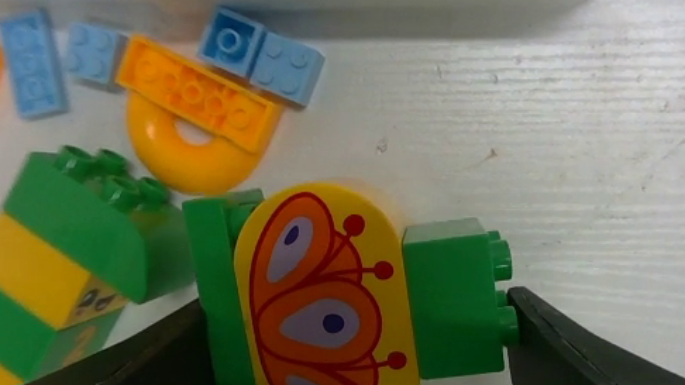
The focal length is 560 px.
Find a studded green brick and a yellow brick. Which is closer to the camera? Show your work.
Studded green brick: at (464, 320), depth ≈ 12.1 cm
Yellow brick: at (57, 289), depth ≈ 15.0 cm
Depths: 12.1 < 15.0
Answer: studded green brick
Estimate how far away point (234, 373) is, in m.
0.127
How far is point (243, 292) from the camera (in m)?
0.124
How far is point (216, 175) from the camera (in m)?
0.170
